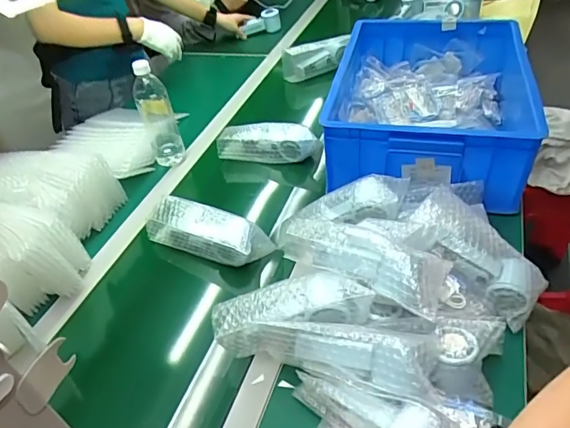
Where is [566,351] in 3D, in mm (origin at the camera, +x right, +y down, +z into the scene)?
(709, 345, 1167)

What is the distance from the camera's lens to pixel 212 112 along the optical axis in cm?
144.7

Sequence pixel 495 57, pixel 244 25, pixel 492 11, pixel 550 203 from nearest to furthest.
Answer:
pixel 495 57
pixel 550 203
pixel 492 11
pixel 244 25

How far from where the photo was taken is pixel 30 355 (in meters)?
0.676

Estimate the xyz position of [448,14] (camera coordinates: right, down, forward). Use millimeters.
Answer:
(410, -500, 1161)

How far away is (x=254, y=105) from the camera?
1.332 m

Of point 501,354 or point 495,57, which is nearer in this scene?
point 501,354

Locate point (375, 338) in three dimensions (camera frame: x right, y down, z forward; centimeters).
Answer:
(10.0, 13.7, 51.2)

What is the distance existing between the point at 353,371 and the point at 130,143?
66.3 centimetres

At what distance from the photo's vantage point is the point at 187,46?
141.5 centimetres

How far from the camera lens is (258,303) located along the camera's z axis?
596 mm

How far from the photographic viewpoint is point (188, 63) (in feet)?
4.516

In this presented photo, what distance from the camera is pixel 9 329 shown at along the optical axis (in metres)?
0.660

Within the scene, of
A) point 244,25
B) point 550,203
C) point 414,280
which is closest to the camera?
point 414,280

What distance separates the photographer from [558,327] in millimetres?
1234

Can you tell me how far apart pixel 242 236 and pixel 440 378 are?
1.140 ft

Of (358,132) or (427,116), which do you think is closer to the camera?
(358,132)

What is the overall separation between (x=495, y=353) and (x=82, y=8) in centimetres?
124.2

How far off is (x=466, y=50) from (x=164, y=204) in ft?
2.370

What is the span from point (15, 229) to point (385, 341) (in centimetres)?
54.1

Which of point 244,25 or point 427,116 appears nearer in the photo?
point 427,116

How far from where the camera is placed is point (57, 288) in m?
0.718

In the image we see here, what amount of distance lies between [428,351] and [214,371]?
28.2 centimetres
